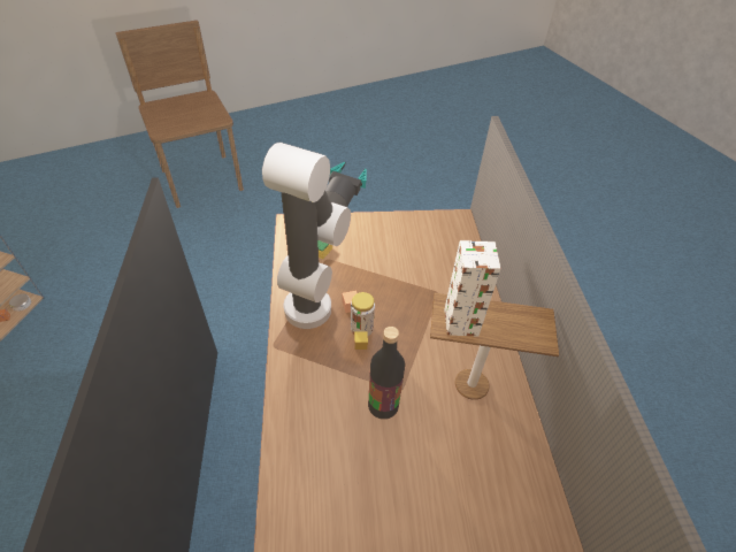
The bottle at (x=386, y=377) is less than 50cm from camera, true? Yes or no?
No
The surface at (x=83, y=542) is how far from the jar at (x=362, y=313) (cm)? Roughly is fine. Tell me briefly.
Measured point to point, the jar at (x=362, y=313) and the surface at (x=83, y=542) are 77cm apart.
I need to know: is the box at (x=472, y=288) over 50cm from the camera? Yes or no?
Yes
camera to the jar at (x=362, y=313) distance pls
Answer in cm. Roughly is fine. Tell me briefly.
The jar at (x=362, y=313) lies at roughly 129cm from the camera.
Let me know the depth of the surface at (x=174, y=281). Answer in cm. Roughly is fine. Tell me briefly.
The surface at (x=174, y=281) appears at a camera distance of 169cm.
